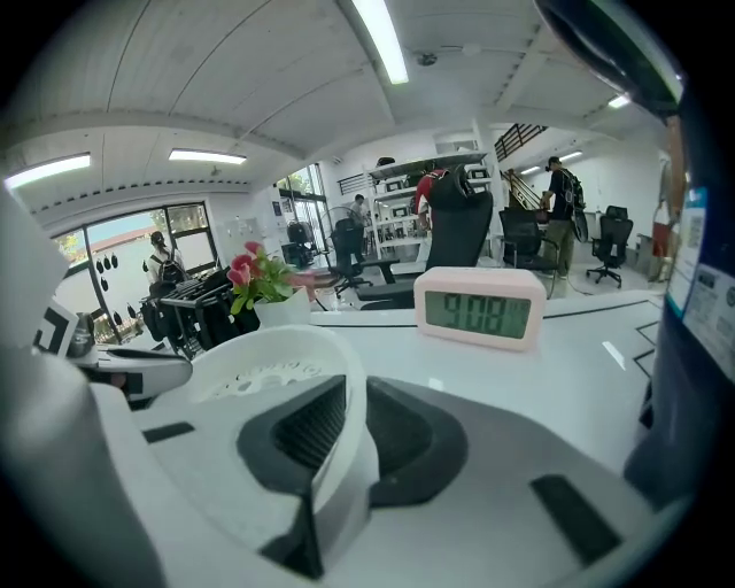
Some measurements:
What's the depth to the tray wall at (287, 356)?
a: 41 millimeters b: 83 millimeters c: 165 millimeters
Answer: c
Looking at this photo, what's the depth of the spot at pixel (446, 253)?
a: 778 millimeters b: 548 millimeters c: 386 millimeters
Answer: a
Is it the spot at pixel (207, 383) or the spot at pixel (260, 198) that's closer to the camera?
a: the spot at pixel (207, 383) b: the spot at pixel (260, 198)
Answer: a
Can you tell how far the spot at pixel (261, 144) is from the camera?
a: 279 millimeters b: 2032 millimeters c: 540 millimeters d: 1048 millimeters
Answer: b
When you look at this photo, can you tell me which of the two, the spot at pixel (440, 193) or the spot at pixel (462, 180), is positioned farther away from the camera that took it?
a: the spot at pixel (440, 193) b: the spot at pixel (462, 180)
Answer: a
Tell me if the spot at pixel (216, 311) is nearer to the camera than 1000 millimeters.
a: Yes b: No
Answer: a
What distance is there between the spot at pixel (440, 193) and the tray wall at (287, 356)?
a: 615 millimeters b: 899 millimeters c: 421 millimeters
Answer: b
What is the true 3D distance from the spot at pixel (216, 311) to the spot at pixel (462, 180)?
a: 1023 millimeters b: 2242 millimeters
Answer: a
